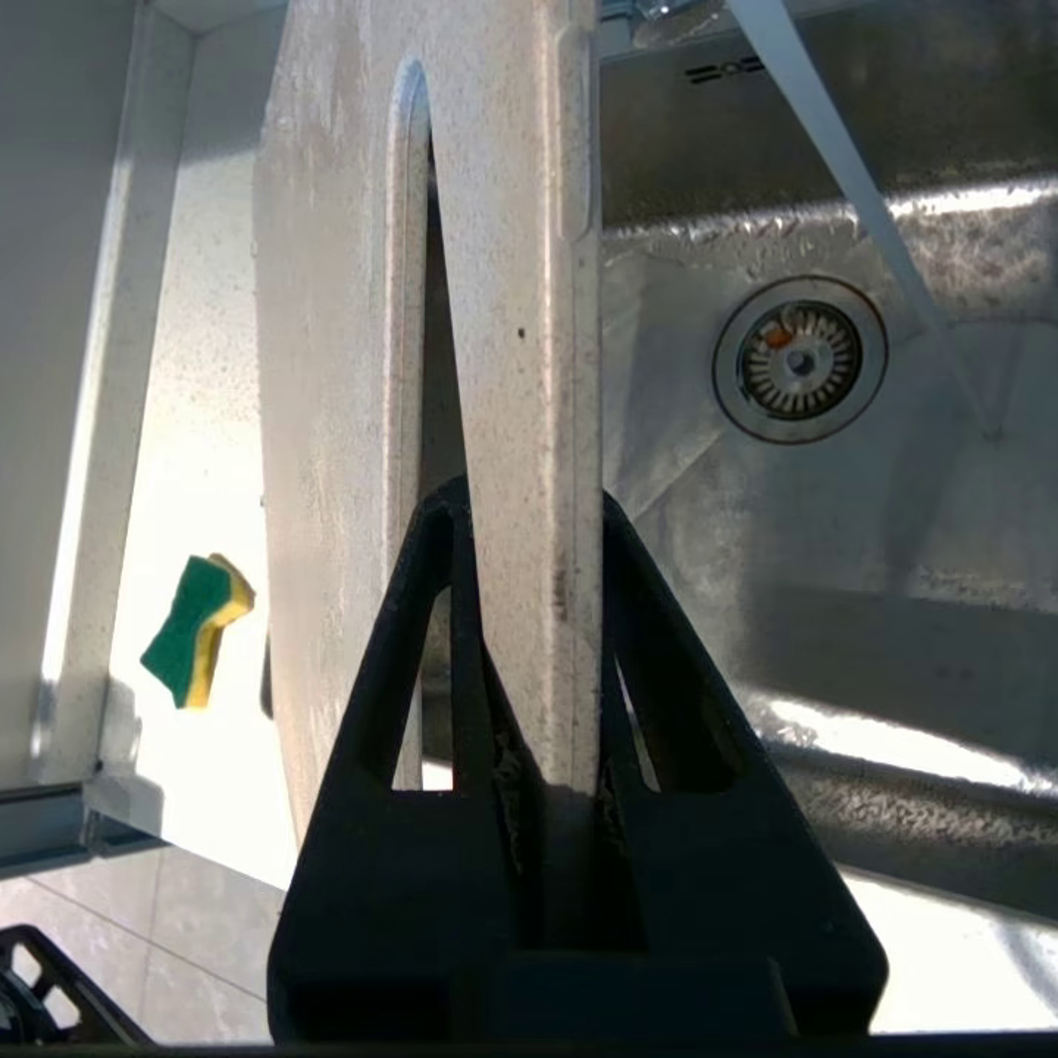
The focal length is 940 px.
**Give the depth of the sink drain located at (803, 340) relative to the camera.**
26.2 in

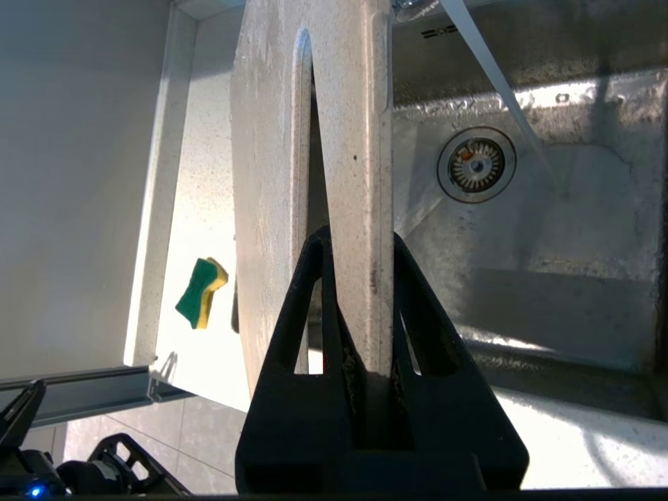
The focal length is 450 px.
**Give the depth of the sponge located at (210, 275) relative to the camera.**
26.0 in

